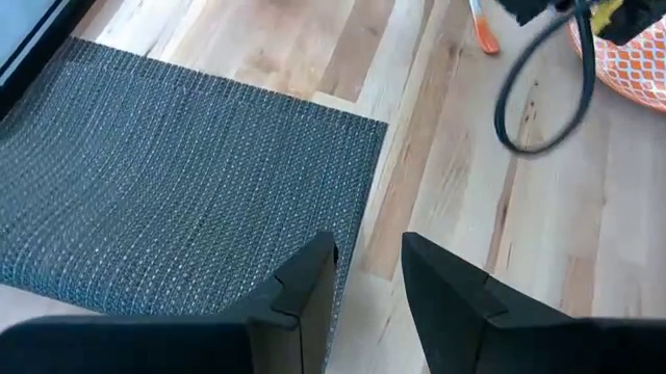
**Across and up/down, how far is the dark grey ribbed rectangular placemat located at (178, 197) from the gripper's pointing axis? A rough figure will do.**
15 cm left, then 6 cm down

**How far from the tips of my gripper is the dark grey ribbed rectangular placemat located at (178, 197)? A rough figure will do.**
roughly 25 cm

